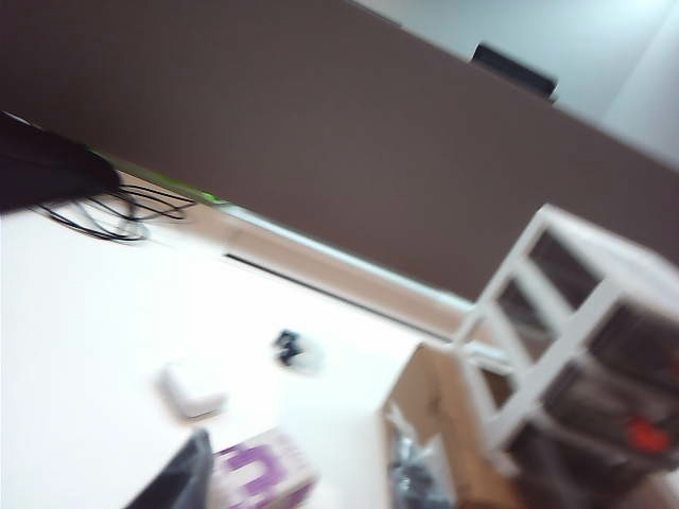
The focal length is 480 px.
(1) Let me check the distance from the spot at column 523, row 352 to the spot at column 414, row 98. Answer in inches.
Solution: 16.4 inches
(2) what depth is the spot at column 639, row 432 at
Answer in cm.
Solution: 33.0 centimetres
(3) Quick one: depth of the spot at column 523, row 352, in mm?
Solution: 375 millimetres
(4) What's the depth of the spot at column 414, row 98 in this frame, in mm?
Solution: 668 millimetres
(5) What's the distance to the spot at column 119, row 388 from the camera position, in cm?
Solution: 39.3 centimetres
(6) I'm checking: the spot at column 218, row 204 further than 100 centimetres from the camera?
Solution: nope
